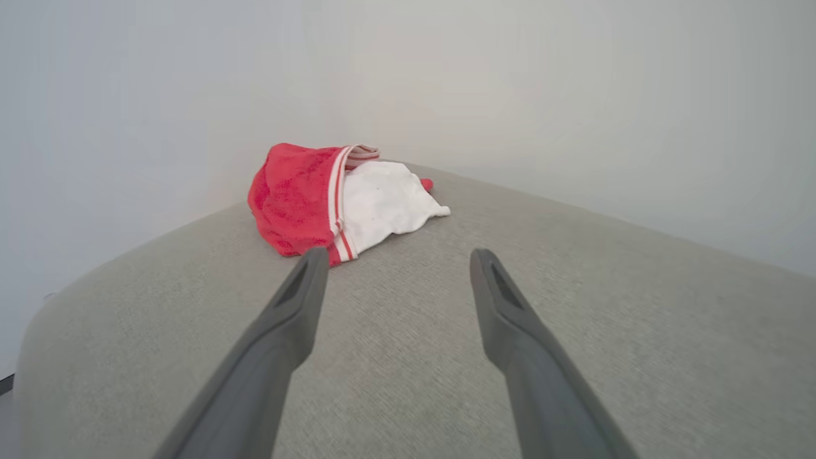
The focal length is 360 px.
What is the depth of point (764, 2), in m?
0.33
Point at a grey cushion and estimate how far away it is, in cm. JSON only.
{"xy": [712, 340], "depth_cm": 20.8}
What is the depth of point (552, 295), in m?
0.26
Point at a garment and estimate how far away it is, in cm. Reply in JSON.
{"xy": [302, 200], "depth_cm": 36.9}
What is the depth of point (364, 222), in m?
0.36
